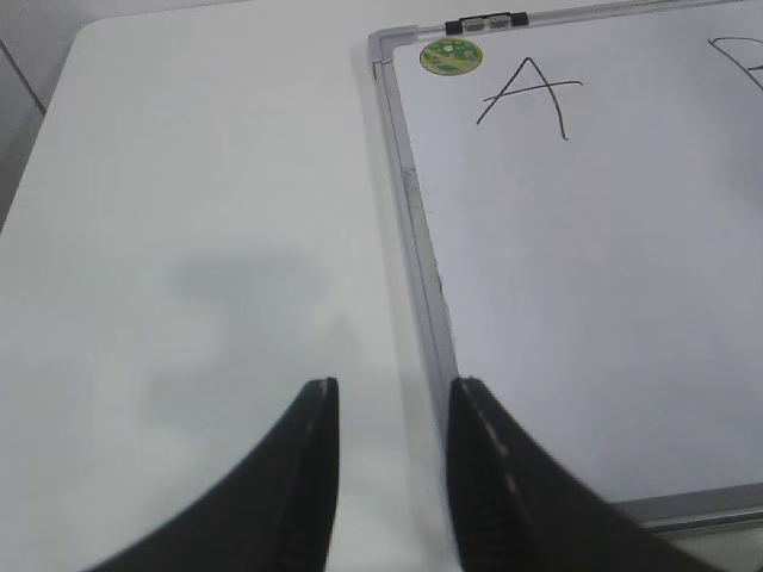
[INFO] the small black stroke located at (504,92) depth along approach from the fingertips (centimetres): 40.9
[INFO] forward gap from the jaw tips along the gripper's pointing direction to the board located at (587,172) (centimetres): 32.6
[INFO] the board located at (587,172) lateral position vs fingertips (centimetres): right by 14.4
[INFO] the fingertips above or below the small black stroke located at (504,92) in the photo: below
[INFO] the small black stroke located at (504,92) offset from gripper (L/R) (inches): right by 3.8
